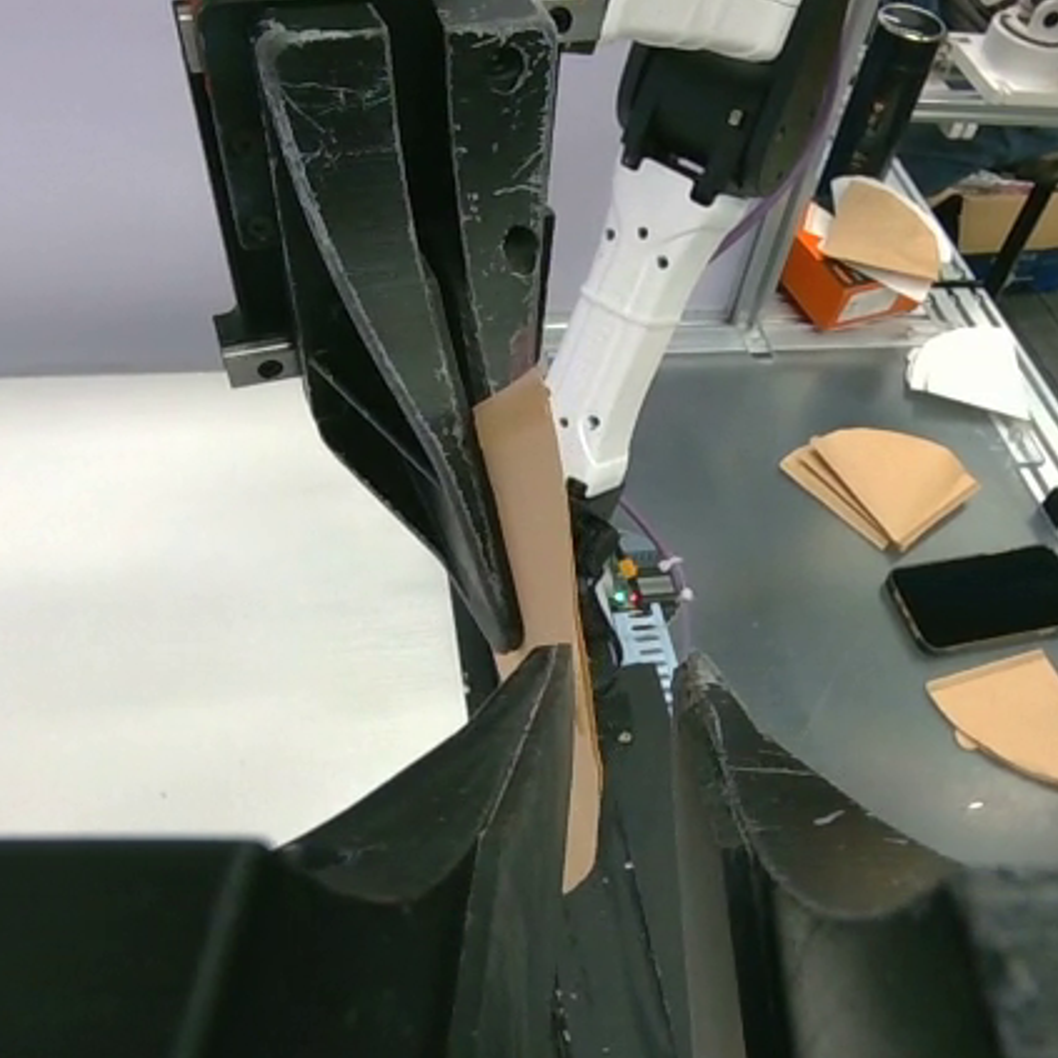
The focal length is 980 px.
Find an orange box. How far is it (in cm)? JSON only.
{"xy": [839, 298], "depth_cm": 94.3}
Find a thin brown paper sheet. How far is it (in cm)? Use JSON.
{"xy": [1011, 706], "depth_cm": 73.8}
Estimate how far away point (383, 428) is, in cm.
21.3
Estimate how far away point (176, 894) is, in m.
0.033
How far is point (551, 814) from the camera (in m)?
0.103
